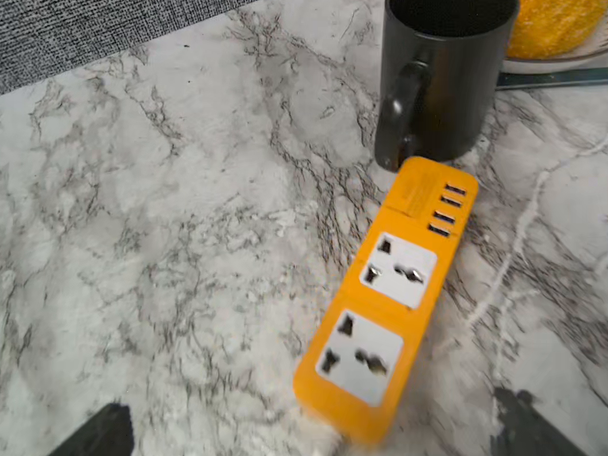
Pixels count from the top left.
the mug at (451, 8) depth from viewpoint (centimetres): 26.2
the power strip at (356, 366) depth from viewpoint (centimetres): 18.2
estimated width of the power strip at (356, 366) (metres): 0.047
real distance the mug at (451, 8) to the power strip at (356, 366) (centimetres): 22.5
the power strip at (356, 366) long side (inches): 5.9
